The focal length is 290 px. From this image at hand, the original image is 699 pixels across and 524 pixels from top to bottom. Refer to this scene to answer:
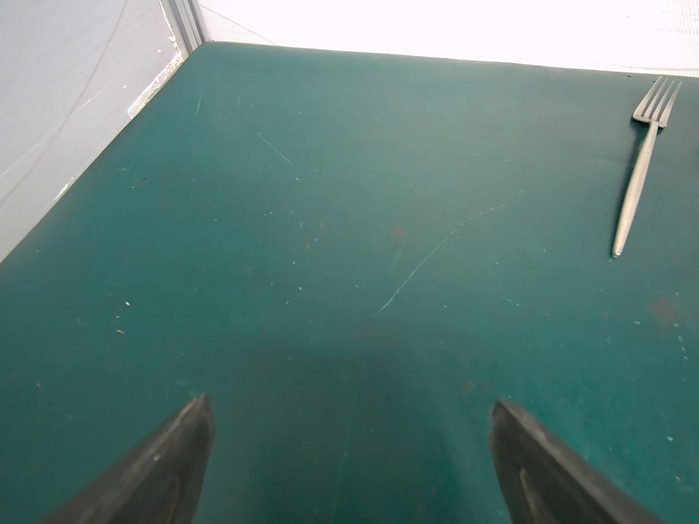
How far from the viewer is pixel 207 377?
0.504 feet

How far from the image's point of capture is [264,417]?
14.3 centimetres

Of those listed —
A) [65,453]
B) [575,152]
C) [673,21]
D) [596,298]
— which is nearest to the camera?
[65,453]

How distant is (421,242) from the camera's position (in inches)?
7.69

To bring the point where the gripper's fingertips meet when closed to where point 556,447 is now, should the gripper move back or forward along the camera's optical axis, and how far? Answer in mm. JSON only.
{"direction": "back", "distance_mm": 26}

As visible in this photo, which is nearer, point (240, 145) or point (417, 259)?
point (417, 259)

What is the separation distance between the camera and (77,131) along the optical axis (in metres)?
0.284

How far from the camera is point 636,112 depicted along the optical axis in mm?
271

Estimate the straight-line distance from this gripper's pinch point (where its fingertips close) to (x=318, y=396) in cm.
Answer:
5.5

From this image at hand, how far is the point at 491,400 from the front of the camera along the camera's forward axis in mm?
144

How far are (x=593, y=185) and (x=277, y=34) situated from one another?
0.363 metres

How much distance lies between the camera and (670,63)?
309 mm

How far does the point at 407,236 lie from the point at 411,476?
0.410 ft

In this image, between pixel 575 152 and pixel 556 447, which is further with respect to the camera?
pixel 575 152

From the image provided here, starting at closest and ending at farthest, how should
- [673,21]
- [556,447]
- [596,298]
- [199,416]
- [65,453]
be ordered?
1. [556,447]
2. [199,416]
3. [65,453]
4. [596,298]
5. [673,21]

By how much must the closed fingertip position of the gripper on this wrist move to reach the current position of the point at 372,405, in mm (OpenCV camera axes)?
(10, 17, 48)

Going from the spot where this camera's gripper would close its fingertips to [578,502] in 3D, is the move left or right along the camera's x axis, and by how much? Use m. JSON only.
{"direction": "right", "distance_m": 0.045}

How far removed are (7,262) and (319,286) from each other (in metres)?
0.208

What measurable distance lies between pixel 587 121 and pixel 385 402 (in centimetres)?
30.2

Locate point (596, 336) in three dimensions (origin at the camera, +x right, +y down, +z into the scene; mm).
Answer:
(137, 38, 160)

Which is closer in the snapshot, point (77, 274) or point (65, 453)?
point (65, 453)

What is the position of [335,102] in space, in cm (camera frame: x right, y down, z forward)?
(-1.4, -14.9, 28.9)

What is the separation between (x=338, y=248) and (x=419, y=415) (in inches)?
4.01

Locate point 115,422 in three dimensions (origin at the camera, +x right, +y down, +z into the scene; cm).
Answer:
(-11.2, 7.2, 14.5)

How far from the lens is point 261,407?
0.477 feet

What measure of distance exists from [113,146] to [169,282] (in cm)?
16.5

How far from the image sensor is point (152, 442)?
0.075 m
